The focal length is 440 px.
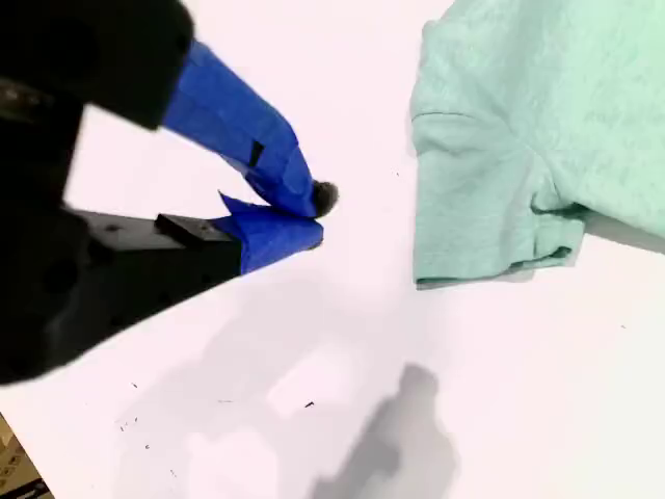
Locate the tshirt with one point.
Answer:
(539,125)

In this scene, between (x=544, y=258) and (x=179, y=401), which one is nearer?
(x=544, y=258)

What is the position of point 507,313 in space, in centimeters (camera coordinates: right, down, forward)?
(5.6, 2.9, 16.5)

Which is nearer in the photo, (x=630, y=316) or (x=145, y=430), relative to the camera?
(x=630, y=316)

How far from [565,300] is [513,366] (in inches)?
1.23

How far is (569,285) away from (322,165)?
13.8 cm

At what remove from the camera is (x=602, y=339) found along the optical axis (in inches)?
5.84

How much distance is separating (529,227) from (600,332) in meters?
0.045

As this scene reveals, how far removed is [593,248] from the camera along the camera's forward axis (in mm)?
157

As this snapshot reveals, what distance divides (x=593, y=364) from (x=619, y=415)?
0.055ft

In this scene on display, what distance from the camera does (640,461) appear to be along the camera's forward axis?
0.439 ft

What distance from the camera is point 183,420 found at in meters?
0.242

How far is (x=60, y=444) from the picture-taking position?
297mm

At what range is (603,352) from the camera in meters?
0.147

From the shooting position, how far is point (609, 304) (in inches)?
5.90

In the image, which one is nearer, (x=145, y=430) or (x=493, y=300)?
(x=493, y=300)

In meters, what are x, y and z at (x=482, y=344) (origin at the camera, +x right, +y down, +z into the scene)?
(0.047, 0.042, 0.167)

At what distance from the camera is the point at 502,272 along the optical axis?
0.556 ft
